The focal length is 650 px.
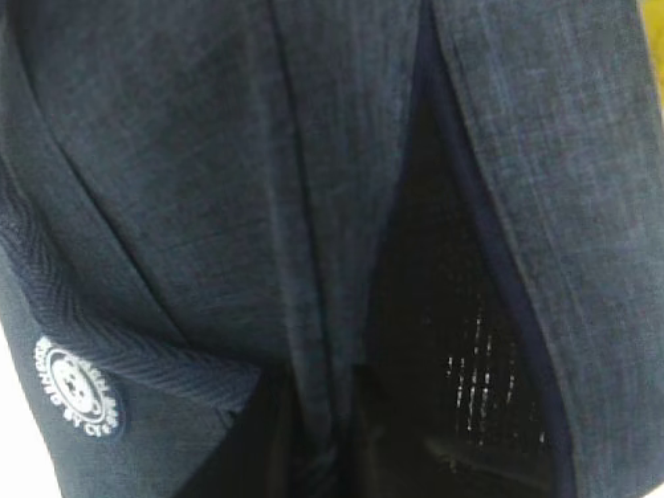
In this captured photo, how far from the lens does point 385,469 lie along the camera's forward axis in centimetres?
8.4

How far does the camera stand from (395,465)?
85 millimetres

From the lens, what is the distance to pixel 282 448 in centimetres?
9.0

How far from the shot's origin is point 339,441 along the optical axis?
0.098 metres

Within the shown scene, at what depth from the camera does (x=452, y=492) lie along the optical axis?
0.080m
